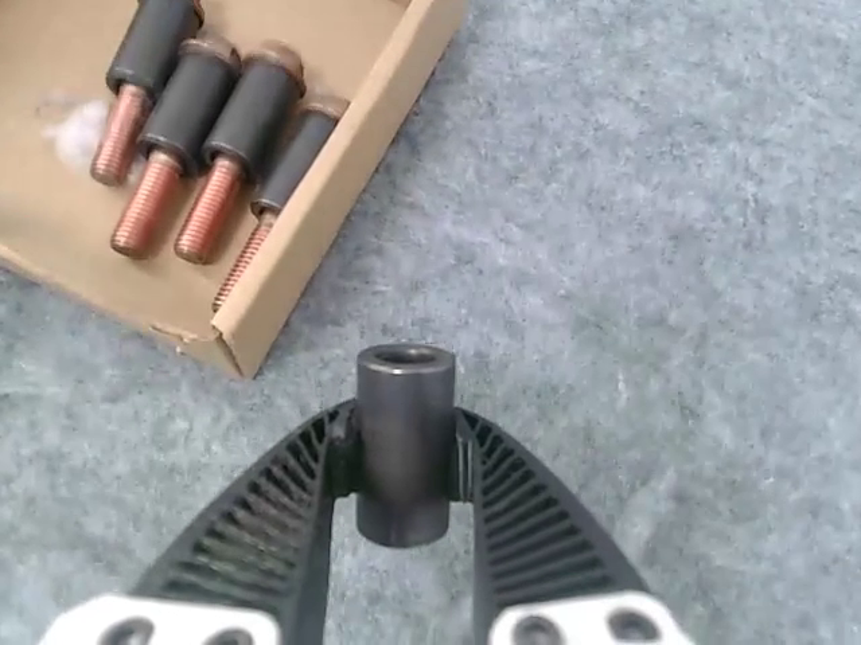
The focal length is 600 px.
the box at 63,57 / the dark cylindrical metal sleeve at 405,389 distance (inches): 7
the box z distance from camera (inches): 8
